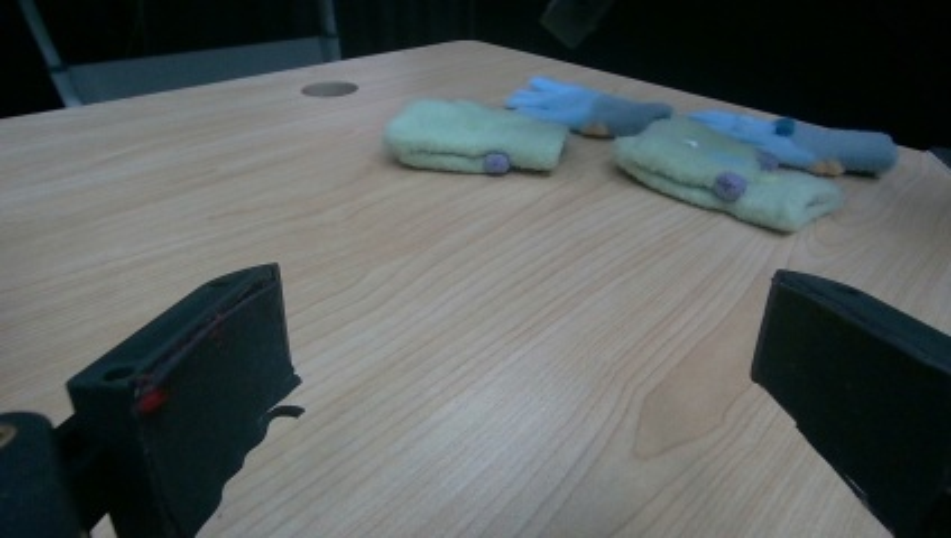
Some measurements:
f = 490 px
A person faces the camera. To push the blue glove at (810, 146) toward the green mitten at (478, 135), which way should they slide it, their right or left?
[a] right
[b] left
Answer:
a
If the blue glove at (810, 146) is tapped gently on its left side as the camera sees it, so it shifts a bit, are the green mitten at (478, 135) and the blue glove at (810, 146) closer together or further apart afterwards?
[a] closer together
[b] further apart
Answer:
b
